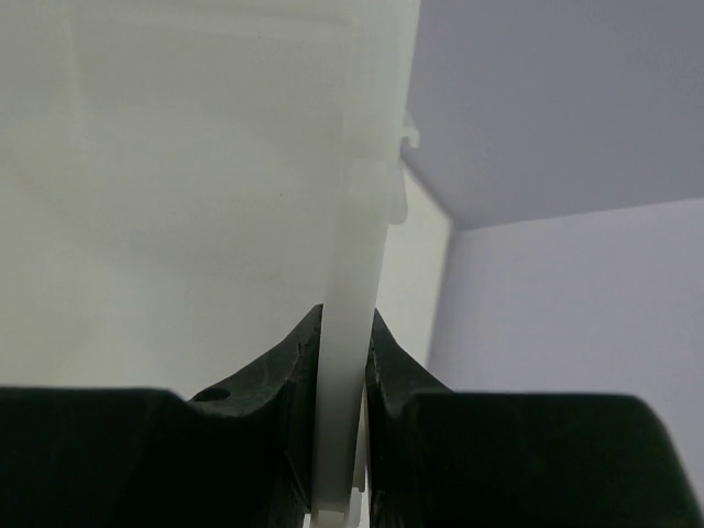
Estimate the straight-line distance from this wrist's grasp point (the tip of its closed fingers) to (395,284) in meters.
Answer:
0.390

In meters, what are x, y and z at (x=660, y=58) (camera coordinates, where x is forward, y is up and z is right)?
(0.381, 0.181, 0.267)

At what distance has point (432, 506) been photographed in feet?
0.096

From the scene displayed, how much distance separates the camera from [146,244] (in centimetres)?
18.3

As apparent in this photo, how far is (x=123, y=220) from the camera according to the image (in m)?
0.180

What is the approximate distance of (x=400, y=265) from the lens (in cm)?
54.8

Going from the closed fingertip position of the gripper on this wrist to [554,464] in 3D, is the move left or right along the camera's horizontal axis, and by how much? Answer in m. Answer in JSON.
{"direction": "right", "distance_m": 0.019}

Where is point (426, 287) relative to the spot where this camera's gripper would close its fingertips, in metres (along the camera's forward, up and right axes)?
(0.447, -0.017, 0.095)

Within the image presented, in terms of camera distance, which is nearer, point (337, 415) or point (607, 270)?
point (337, 415)

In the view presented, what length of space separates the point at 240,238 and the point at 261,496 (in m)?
0.127

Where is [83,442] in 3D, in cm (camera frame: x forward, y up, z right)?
(3.2, -1.3, -2.1)

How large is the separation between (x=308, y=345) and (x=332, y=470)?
0.029 metres

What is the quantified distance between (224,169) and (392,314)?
38.2 centimetres

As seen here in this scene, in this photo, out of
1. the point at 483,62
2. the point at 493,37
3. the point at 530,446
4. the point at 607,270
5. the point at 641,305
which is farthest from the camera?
the point at 607,270

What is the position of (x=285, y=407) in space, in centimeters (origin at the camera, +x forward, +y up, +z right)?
(7.2, -2.4, -1.3)

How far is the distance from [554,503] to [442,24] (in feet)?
1.474

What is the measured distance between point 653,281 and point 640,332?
0.219 ft

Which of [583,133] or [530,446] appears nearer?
[530,446]

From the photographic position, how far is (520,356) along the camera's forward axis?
1.853 feet

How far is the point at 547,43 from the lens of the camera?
394 millimetres

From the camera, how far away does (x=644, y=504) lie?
0.029m

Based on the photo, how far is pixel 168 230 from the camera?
7.09 inches

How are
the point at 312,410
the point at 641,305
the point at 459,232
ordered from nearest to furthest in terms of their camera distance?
the point at 312,410 → the point at 641,305 → the point at 459,232

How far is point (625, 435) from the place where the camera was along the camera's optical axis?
0.104 feet

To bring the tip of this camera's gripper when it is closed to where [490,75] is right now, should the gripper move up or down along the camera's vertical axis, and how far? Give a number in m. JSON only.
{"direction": "up", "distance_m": 0.210}

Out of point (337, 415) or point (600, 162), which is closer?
point (337, 415)

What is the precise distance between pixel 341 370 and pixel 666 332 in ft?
1.712
